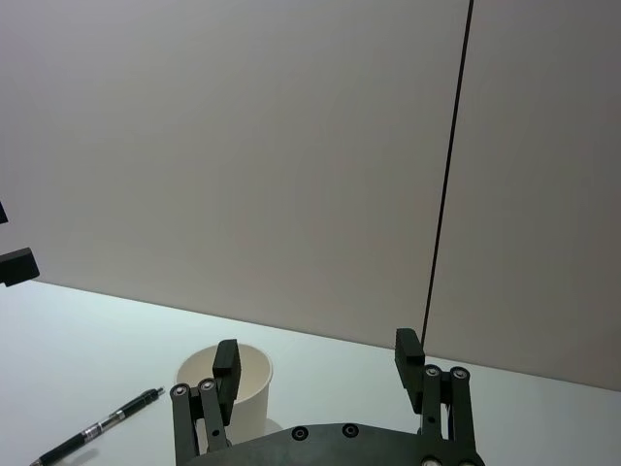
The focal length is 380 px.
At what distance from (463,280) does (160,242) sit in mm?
471

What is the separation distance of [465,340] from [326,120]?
0.36m

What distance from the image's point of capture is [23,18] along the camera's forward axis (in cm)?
54.9

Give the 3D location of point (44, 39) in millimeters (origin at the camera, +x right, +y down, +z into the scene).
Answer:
(-385, -284, 554)

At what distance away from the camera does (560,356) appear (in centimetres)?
51.0

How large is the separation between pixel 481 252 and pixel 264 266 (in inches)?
12.22

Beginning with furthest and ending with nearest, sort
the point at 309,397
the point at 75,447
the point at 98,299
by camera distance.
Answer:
the point at 98,299
the point at 309,397
the point at 75,447

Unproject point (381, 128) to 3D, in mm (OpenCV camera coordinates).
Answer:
(92, -131, 476)

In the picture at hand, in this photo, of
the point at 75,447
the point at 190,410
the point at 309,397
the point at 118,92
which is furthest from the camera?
the point at 118,92

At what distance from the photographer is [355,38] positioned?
45.1 centimetres

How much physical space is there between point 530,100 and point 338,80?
0.22 metres

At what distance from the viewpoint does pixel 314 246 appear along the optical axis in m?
0.56

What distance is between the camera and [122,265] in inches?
26.28

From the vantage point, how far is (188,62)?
1.694 ft

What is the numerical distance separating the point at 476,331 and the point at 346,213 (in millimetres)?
247

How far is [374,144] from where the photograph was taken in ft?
1.59

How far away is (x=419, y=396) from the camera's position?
140 mm

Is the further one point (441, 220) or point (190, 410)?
point (441, 220)

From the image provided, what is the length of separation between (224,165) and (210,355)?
0.28 m

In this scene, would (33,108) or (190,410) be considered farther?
(33,108)

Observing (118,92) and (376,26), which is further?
(118,92)

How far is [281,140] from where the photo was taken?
1.698ft

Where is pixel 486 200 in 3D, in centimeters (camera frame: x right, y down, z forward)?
(22.1, -4.1, 47.0)
